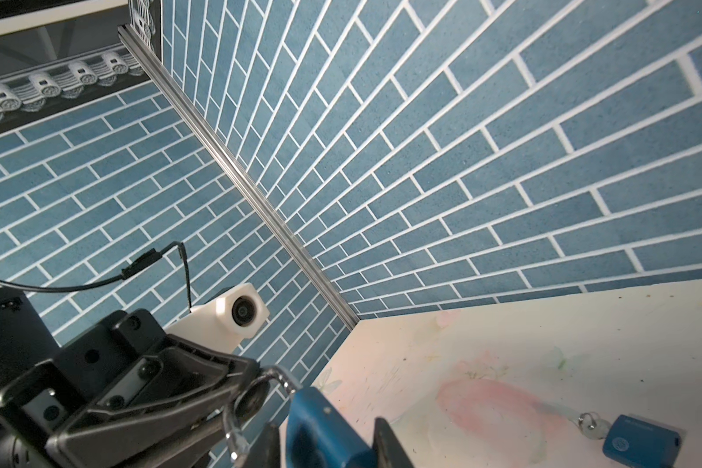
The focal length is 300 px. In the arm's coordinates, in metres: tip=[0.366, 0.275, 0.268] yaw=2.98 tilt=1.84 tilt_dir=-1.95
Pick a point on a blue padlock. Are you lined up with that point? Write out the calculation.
Blue padlock: at (326, 449)
Where the gripper would land if lowered vertically: (318, 434)
Gap right in the picture ≈ 0.005 m
Gap up in the picture ≈ -0.013 m
Picture right, in the arm's axes = (cos(yaw), sin(yaw)) = (cos(2.98), sin(2.98)) = (-0.987, 0.161)
Picture up, in the arm's axes = (-sin(yaw), cos(yaw)) = (-0.161, -0.987)
Move = gap right · picture right + gap up · picture up = 0.005 · (-0.987, 0.161) + (-0.013) · (-0.161, -0.987) = (-0.003, 0.014) m
Target = tip + move = (0.366, 0.275) + (-0.003, 0.014) = (0.363, 0.289) m
Length of the move = √((-0.003)² + 0.014²) = 0.014 m
Lined up (within 0.02 m)? 0.014 < 0.02, so yes
